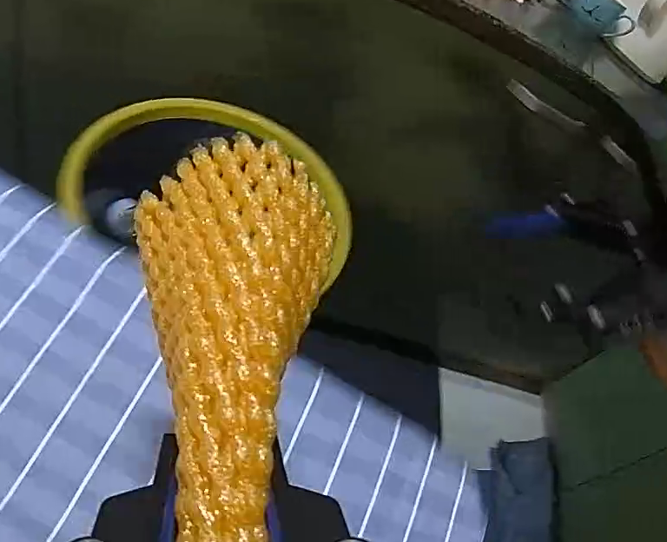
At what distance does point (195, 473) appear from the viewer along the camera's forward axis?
93 millimetres

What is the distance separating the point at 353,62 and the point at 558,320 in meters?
0.488

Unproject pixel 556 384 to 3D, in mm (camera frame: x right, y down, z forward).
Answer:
(618, 286, 1341)

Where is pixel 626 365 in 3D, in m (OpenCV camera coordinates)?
(0.697, 0.195, 1.099)

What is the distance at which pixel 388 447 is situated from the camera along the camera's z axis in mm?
294

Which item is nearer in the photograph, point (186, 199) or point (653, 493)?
point (186, 199)

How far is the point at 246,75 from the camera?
2.195 feet

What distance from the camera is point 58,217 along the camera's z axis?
0.284 metres

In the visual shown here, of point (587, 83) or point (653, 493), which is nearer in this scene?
point (587, 83)

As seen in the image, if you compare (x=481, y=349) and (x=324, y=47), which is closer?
(x=324, y=47)

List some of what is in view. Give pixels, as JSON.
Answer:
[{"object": "orange foam fruit net", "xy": [229, 317]}]

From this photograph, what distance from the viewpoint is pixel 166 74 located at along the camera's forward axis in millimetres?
665

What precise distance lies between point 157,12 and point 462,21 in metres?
0.375

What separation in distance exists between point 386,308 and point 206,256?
0.998m

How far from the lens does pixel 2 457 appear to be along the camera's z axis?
7.83 inches

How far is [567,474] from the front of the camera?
1188 millimetres

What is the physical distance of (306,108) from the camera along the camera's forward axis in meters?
0.714

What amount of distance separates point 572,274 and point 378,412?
79.3 centimetres
